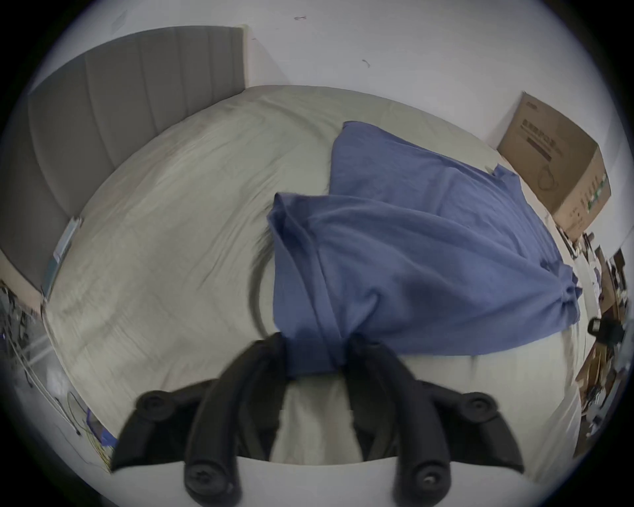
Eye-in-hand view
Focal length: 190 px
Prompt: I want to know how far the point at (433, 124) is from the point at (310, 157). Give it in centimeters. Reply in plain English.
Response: Best guess: 62.8 cm.

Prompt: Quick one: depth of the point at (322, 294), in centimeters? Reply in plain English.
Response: 14.6 cm from the camera.

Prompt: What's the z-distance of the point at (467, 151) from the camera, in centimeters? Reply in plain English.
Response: 39.5 cm or so.

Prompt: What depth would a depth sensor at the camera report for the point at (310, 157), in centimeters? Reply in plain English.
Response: I'd say 23.3 cm.

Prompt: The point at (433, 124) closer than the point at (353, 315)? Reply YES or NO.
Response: NO

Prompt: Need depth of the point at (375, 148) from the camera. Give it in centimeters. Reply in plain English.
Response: I'd say 25.1 cm.

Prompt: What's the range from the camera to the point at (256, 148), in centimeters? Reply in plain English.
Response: The point at (256, 148) sits about 24.3 cm away.

